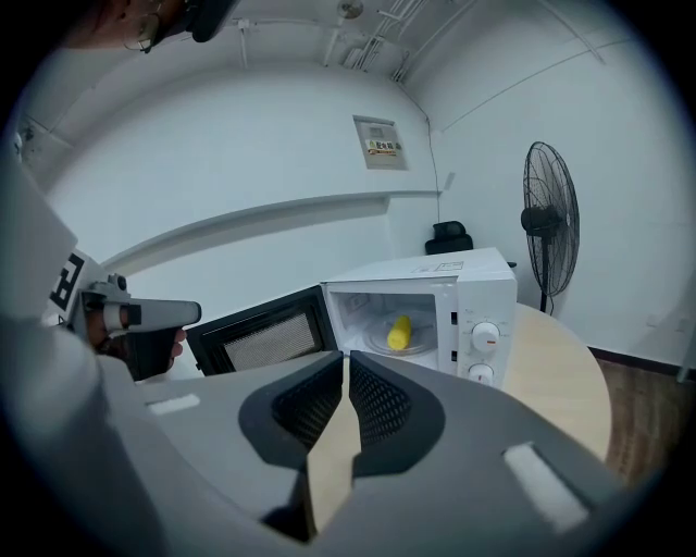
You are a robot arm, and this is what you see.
Estimate how far from the lens the surface at [255, 208] is. Answer in centimeters. No need to be exact. Tell me briefly. Answer: Roughly 95 cm from the viewpoint.
So how far away from us is the small notice @ [380, 145] in this picture (centimeters)? No need to be exact. Tell me briefly. Answer: Roughly 124 cm.
please estimate depth for the surface at [268, 356]
Answer in centimeters. No need to be exact. Tell me briefly. Answer: It's 37 cm away.
Taking the surface at [326, 158] as the reference, how far behind it is the surface at [465, 232] in depth (centimeters)? No need to be exact. Tell me briefly. Answer: The surface at [465, 232] is farther by 31 cm.
Camera distance of the surface at [209, 205] (centimeters)? No need to be exact. Tell me briefly. Answer: It's 82 cm away.
dist the small notice @ [380, 145] to the surface at [342, 424] (centimeters)? No need to be exact. Tell me briefly. Answer: Looks like 178 cm.
Please compare the surface at [247, 157] and the surface at [342, 424] and say which is nearer to the camera. Tell me briefly. Answer: The surface at [342, 424], it seems.
how far the surface at [326, 158] from the surface at [465, 232]
Answer in centimeters. No need to be exact. Tell me briefly. Answer: 141 cm or so.
